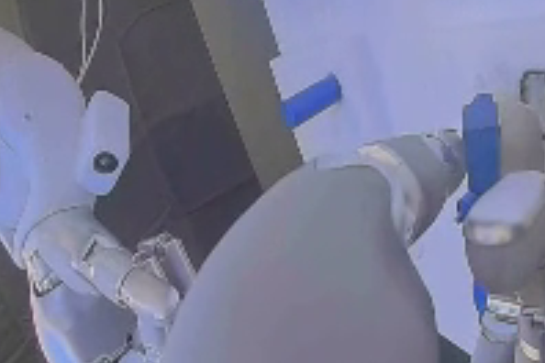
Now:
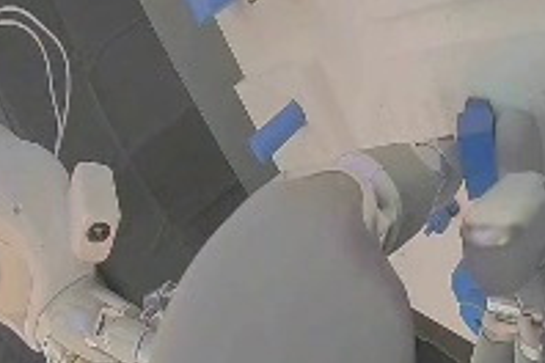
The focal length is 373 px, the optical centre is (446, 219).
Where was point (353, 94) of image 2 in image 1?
[398, 71]
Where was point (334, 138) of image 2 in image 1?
[368, 116]
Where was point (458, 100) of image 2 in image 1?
[514, 73]
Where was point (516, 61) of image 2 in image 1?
out of view
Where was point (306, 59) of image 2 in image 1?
[353, 31]
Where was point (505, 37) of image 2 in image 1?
out of view
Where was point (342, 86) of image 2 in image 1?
[387, 62]
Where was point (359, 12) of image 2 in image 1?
out of view
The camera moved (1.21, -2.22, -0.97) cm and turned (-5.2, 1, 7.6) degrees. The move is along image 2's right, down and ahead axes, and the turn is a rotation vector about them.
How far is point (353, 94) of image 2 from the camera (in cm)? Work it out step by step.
Match in image 1: (398, 71)
Lens distortion: too large to triangulate
Estimated depth ≈ 19.6 cm
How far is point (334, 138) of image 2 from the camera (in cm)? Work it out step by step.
Match in image 1: (368, 116)
Lens distortion: too large to triangulate
Estimated depth ≈ 22.6 cm
